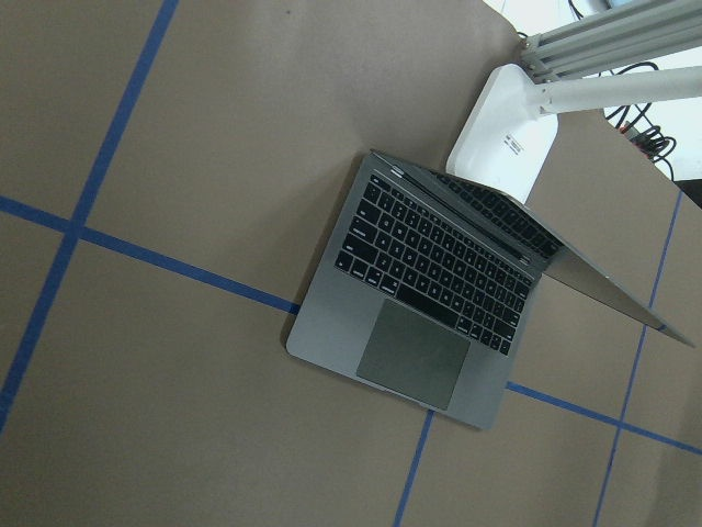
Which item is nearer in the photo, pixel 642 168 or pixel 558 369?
pixel 558 369

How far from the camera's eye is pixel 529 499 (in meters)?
0.685

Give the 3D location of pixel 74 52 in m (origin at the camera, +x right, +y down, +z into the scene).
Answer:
(-0.202, -0.156, 0.370)

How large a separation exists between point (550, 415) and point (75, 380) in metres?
0.585

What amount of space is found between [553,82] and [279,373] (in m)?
0.437

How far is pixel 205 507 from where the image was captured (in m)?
0.447

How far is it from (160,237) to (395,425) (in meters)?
0.316

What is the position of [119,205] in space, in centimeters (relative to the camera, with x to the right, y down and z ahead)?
(-17.9, -4.6, 39.3)

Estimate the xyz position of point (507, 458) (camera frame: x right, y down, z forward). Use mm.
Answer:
(201, 248, 655)

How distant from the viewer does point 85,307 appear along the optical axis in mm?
386

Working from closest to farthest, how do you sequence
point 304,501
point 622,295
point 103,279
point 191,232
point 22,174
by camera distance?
point 22,174 < point 103,279 < point 191,232 < point 622,295 < point 304,501

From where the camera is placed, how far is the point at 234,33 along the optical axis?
43.1 centimetres

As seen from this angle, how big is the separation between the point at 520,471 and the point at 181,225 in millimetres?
536

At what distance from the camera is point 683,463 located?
0.909 metres

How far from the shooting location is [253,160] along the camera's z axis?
0.448 metres

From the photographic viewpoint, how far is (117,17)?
383 millimetres

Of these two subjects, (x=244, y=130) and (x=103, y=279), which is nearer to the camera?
(x=103, y=279)

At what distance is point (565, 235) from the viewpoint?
688 millimetres

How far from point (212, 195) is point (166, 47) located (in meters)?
0.121

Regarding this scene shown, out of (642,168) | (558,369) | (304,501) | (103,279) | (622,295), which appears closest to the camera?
(103,279)

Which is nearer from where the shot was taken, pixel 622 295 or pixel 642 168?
pixel 622 295

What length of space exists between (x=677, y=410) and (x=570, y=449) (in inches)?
11.70

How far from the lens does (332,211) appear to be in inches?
19.45
